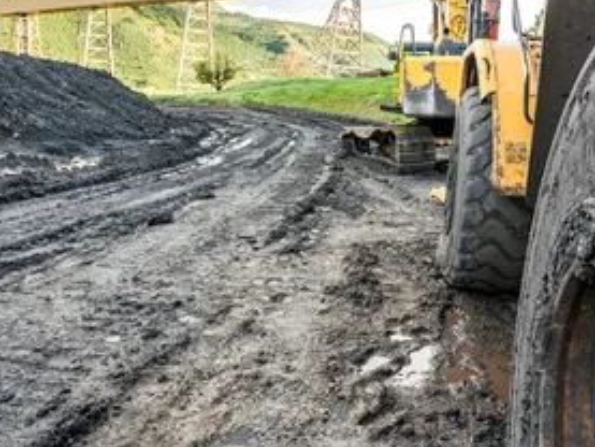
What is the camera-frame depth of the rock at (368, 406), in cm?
239.7
